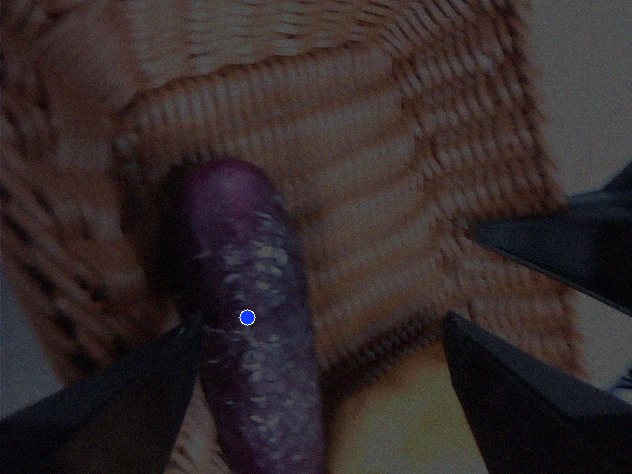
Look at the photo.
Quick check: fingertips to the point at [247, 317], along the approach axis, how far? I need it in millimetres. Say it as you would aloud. Eight millimetres.
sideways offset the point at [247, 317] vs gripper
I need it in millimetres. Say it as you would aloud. Left by twenty-four millimetres.
